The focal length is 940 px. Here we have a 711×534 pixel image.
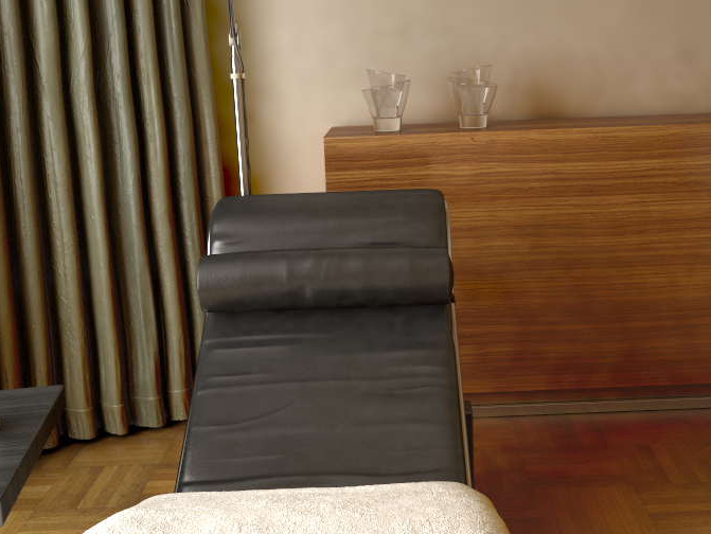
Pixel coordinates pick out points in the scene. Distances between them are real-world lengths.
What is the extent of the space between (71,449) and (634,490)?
5.39ft

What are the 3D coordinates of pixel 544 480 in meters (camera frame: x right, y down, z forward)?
(0.50, 0.57, 2.50)

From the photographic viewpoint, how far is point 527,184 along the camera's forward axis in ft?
9.07

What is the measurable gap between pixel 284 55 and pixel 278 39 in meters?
0.06

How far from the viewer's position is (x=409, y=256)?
6.79 feet

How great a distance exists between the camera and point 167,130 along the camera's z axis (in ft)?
9.60

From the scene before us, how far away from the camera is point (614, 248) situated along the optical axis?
2.80m

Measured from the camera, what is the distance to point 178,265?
2.94 metres

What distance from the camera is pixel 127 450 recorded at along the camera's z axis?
2.86m

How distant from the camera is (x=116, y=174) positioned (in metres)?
2.83

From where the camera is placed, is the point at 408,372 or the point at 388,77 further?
the point at 388,77

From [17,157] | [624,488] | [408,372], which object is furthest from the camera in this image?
[17,157]

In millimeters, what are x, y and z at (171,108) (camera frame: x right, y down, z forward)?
(-564, -486, 2890)

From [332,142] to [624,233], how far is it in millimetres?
922

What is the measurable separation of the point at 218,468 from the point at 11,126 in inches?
50.5

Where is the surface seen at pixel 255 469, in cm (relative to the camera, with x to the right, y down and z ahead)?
(-19, 40, 186)

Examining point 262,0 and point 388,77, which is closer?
point 388,77

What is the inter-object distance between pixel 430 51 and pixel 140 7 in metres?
0.95

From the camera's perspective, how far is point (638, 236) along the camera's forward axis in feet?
9.14

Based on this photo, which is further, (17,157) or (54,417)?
(17,157)

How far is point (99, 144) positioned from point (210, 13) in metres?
0.67

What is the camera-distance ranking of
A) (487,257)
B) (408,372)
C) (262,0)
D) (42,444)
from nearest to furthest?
(42,444), (408,372), (487,257), (262,0)

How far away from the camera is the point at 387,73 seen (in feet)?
9.22
